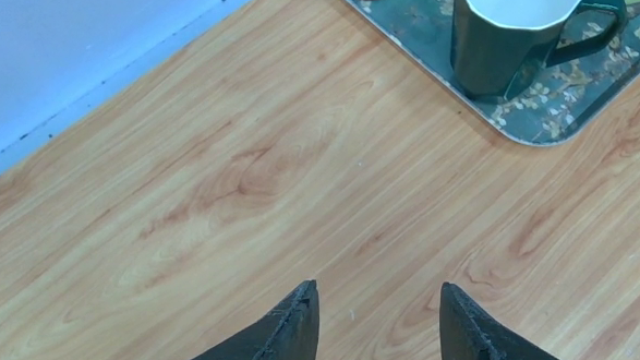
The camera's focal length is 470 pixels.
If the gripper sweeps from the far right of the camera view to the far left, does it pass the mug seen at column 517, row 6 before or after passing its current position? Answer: before
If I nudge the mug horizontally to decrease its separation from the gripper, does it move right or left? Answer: left
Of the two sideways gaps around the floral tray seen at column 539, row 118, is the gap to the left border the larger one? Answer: yes
